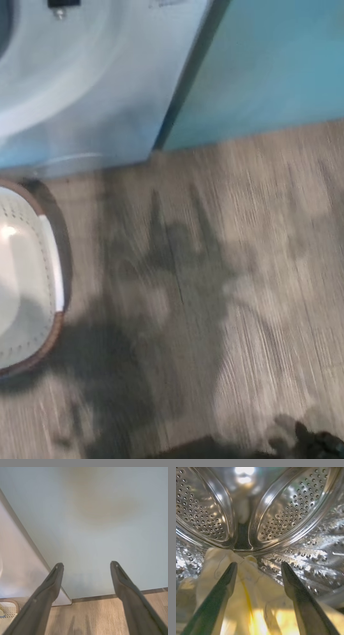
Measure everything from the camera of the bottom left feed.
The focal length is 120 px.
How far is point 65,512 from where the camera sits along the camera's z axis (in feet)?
0.708

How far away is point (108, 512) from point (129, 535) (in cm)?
8.0

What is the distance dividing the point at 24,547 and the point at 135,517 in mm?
260

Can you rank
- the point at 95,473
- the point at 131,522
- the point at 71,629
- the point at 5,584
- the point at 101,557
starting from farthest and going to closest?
the point at 71,629
the point at 5,584
the point at 101,557
the point at 131,522
the point at 95,473

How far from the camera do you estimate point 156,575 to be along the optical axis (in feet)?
1.203

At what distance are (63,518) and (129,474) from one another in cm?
13.7

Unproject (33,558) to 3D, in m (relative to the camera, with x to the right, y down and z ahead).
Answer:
(-0.131, 0.020, 0.301)

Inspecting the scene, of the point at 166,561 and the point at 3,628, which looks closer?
the point at 166,561

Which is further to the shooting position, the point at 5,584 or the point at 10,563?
the point at 5,584

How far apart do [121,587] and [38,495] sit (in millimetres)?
196

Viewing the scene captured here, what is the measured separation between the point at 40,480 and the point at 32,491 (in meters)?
0.024

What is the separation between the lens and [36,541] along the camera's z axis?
0.860ft

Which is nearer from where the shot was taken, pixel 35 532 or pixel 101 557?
pixel 35 532

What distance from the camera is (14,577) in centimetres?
36.0

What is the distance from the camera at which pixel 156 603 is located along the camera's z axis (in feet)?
1.550

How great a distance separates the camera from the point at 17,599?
46.3 centimetres

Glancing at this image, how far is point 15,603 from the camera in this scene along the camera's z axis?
0.431m

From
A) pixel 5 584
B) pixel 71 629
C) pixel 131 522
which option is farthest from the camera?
pixel 71 629

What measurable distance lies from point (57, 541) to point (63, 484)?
122mm

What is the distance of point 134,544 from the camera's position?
0.274m

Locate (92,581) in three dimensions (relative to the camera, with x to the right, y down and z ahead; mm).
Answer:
(29, 106, 384)

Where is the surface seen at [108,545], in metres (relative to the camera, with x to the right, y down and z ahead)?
(0.061, -0.012, 0.275)

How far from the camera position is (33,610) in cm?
6.1
